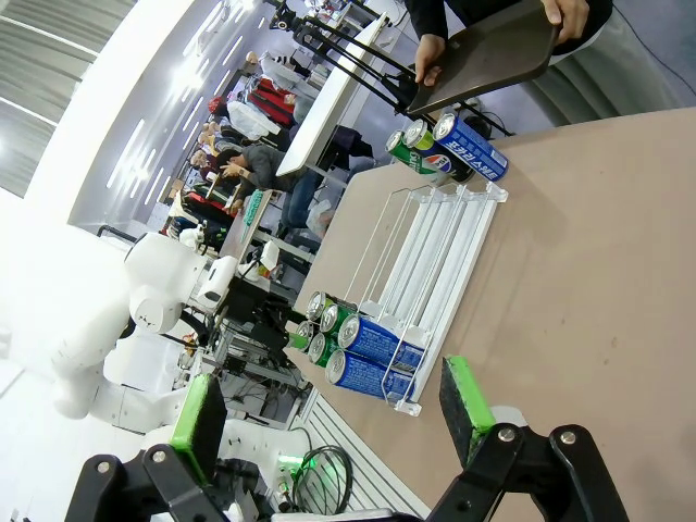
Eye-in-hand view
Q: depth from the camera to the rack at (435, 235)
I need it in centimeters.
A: The rack at (435, 235) appears at a camera distance of 71 cm.
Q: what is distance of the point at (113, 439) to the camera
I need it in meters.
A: The point at (113, 439) sits 3.11 m from the camera.
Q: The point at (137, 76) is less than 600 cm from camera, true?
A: Yes.
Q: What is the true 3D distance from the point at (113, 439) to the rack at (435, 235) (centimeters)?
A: A string stretched from the point at (113, 439) to the rack at (435, 235) would measure 380 cm.
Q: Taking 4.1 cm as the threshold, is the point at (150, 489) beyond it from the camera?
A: Yes.
